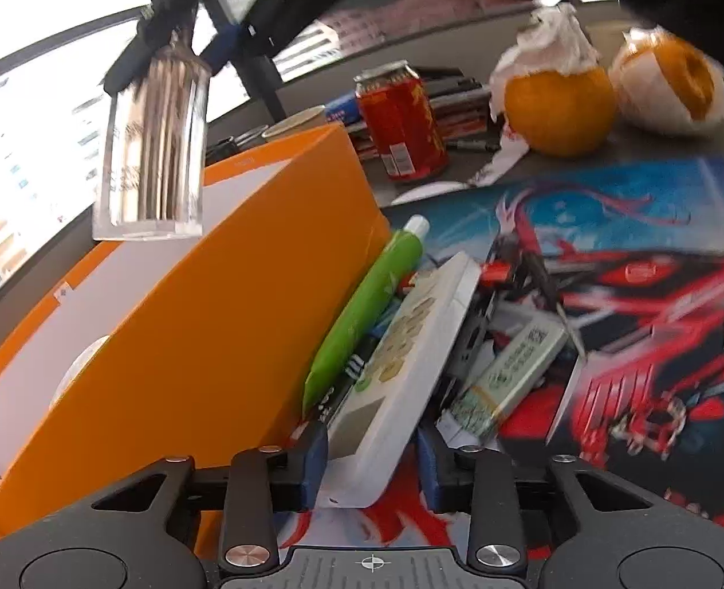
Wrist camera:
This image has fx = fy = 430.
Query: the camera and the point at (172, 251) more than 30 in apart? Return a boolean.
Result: False
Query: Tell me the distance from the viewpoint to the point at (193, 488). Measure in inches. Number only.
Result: 3.4
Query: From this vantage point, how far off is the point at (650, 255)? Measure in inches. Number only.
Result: 8.0
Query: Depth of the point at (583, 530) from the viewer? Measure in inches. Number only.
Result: 2.3
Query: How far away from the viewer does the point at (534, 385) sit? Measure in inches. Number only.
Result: 6.7
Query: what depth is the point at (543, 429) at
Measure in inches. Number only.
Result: 6.1
